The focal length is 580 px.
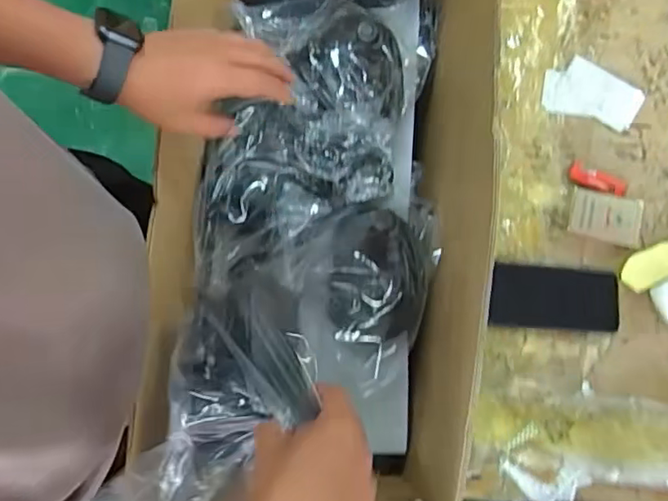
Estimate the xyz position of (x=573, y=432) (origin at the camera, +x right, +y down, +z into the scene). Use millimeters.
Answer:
(279, 212, 673)

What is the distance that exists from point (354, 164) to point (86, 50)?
1.198ft

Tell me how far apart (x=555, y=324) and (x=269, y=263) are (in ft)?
1.15

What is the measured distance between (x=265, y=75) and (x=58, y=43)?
17.8cm

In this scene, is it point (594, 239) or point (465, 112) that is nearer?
point (594, 239)

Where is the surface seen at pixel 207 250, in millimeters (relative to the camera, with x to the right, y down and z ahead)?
(-155, -1, 710)

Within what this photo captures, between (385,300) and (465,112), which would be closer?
(385,300)

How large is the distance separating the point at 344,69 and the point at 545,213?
0.31m

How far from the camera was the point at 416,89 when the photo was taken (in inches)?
34.05

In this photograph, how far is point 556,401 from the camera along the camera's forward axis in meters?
0.69

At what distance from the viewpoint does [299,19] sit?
2.628 feet

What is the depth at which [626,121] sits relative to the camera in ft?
2.42

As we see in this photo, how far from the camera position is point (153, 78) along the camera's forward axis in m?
0.49

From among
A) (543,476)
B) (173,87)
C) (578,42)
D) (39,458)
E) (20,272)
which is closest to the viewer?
(20,272)

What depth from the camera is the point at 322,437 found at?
0.42 meters

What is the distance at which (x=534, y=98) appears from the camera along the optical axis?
745 millimetres

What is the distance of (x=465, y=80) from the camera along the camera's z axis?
792 millimetres

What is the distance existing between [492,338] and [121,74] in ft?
1.68

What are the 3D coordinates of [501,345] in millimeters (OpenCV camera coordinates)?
(207, 118, 715)

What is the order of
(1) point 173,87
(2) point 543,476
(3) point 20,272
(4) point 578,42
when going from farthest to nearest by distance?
(4) point 578,42, (2) point 543,476, (1) point 173,87, (3) point 20,272

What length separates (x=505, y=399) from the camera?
0.69 meters

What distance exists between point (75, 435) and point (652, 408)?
62.5 cm

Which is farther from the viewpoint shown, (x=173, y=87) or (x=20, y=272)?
(x=173, y=87)
